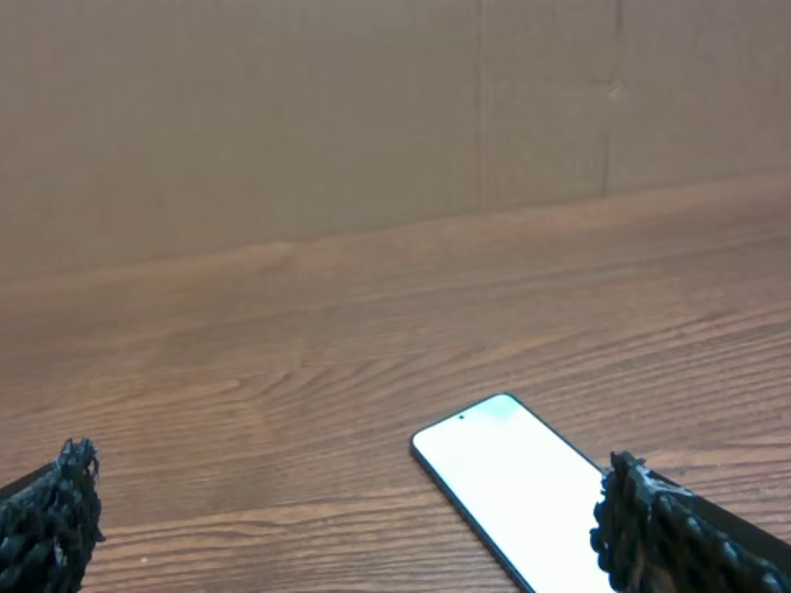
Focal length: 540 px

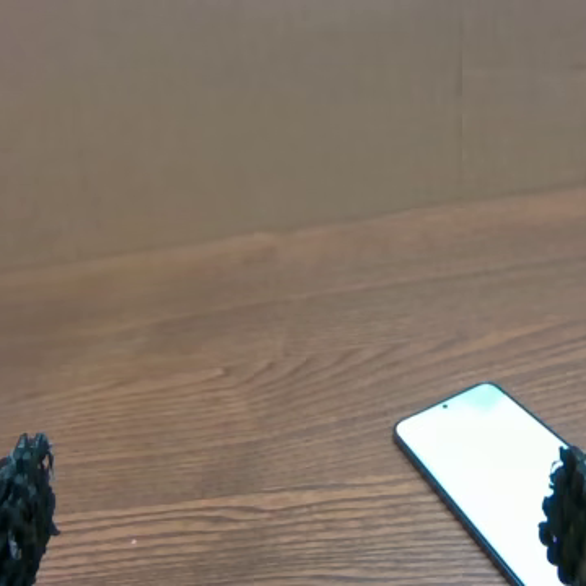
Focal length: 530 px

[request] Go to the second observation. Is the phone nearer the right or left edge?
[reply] Right.
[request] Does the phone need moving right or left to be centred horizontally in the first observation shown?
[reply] Left.
